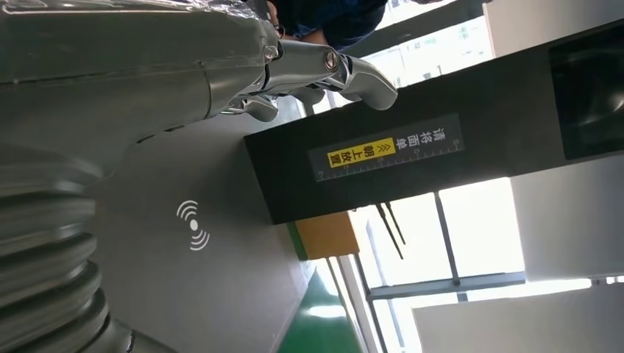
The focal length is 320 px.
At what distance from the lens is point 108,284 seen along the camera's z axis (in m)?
0.22

